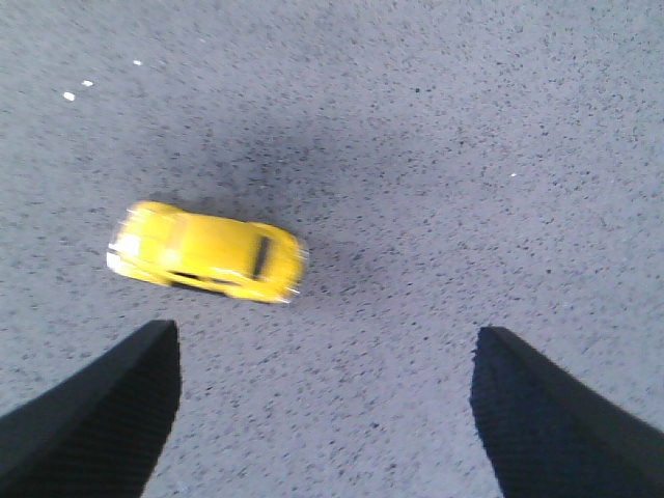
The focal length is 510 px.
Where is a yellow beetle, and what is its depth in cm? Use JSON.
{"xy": [164, 244], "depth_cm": 29.0}
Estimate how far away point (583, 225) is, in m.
0.333
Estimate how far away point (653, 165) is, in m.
0.345
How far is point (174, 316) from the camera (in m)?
0.311
